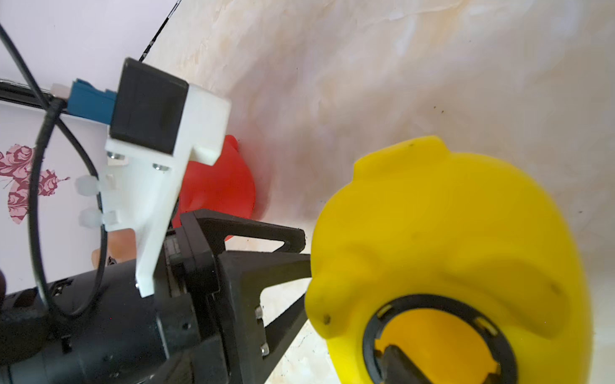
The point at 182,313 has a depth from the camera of 10.6 cm.
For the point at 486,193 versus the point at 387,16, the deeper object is the point at 387,16.
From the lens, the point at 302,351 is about 24.8 cm away.
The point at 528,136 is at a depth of 16.2 cm.
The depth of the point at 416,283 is 9.1 cm.
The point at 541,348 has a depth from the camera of 7.8 cm.
